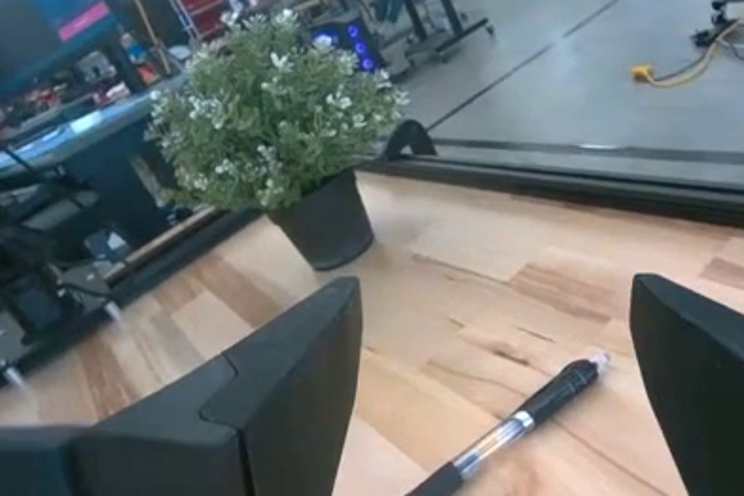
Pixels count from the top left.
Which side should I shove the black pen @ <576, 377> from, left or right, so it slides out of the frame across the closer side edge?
left
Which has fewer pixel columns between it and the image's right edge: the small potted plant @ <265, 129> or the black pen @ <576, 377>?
the black pen
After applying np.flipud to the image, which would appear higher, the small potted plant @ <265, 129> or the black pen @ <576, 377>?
the black pen
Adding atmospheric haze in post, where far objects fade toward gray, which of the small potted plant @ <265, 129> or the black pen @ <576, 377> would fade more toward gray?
the small potted plant
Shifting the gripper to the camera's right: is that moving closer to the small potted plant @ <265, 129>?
no
